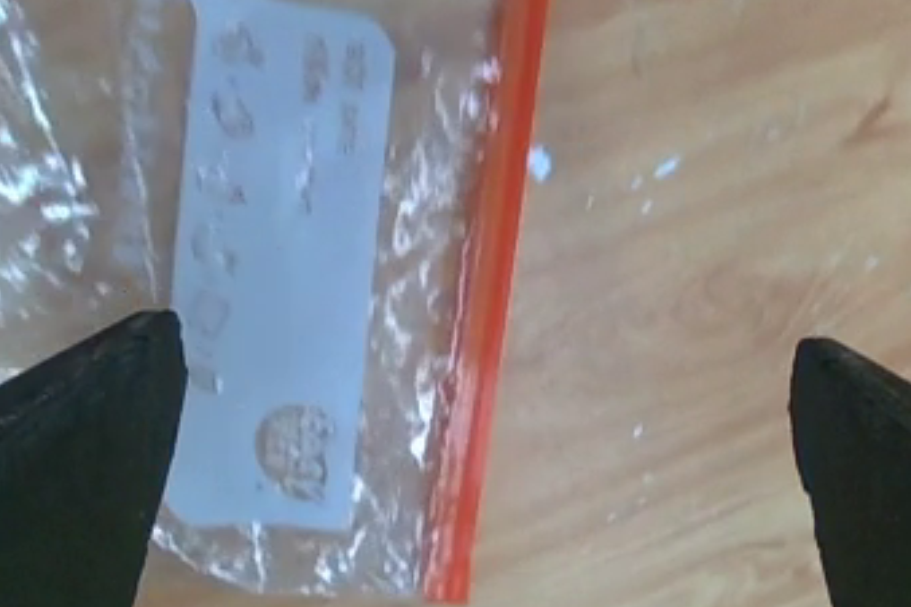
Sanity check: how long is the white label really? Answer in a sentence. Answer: I make the white label about 13.8cm.
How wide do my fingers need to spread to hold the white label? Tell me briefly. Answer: Looks like 5.2cm.
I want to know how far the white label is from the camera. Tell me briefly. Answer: Around 27.7cm.
